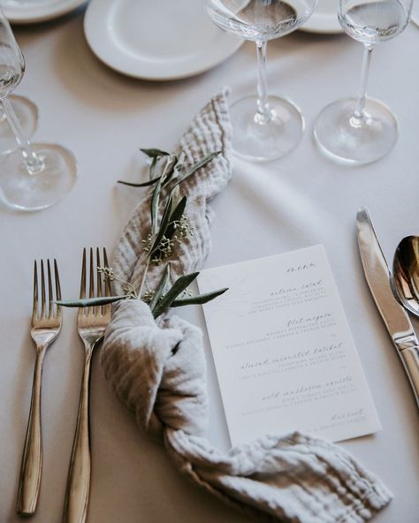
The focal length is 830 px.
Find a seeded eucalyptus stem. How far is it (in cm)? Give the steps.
Position in the image: (161, 238)
Opposite edges: (154, 316), (180, 154)
Apparent span = sqrt((180 - 154)**2 + (316 - 154)**2) = 164 px
Real span ~ 13.1 cm
Depth = focal length * real span / apparent span = 830 * 13.1 / 164 = 66.3 cm
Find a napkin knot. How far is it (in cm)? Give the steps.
Position in the image: (156, 368)
Opposite edges: (119, 303), (194, 434)
Apparent span = sqrt((194 - 119)**2 + (434 - 303)**2) = 151 px
Real span ~ 10.3 cm
Depth = focal length * real span / apparent span = 830 * 10.3 / 151 = 56.6 cm
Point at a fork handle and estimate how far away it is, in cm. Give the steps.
Position in the image: (32, 448)
Opposite edges: (26, 515), (41, 349)
Apparent span = sqrt((41 - 26)**2 + (515 - 349)**2) = 167 px
Real span ~ 11.7 cm
Depth = focal length * real span / apparent span = 830 * 11.7 / 167 = 58.1 cm
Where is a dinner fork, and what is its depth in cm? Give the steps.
Position in the image: (42, 341)
Opposite edges: (26, 514), (48, 260)
Apparent span = sqrt((48 - 26)**2 + (514 - 260)**2) = 255 px
Real span ~ 18.3 cm
Depth = focal length * real span / apparent span = 830 * 18.3 / 255 = 59.6 cm
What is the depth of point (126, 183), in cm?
70.3
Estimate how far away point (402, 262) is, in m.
0.63
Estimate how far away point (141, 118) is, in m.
0.77
